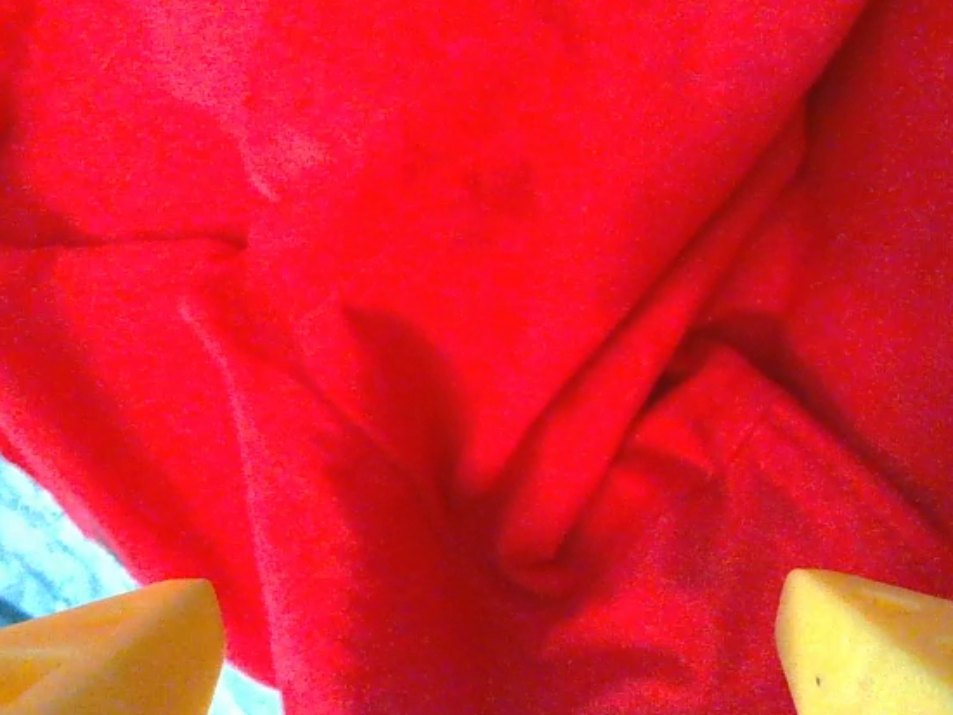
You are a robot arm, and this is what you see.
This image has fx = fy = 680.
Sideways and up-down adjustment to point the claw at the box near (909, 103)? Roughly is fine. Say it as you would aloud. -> box not visible
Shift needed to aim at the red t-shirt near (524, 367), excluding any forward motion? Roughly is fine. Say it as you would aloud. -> one centimetre right, one centimetre up
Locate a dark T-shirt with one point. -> dark T-shirt not visible
